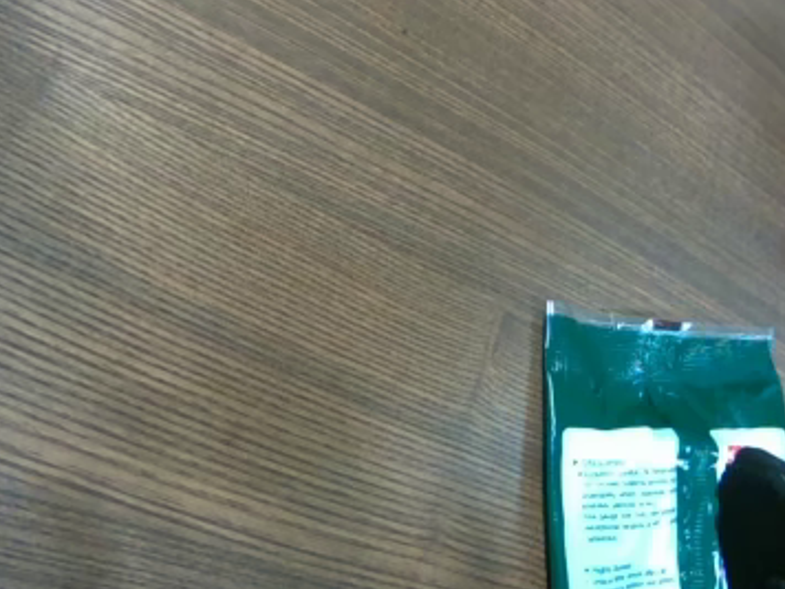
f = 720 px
With respect to the gripper tips, the lateral displacement of the green packet located at <664, 393> is 4.8 inches right.
Looking through the camera, the green packet located at <664, 393> is about 11.0 inches away.
